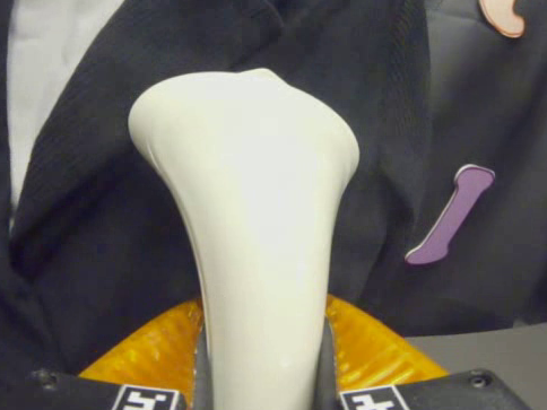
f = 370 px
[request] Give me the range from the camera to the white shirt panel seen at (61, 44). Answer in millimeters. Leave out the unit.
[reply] 153
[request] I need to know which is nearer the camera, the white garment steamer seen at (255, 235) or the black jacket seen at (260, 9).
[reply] white garment steamer
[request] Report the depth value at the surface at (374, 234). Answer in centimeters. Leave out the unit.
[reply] 20.4
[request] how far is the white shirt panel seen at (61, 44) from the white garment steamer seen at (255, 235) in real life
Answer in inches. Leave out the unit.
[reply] 6.1
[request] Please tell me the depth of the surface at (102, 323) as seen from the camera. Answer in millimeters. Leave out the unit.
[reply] 182
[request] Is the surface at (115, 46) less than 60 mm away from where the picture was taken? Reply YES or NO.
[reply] NO
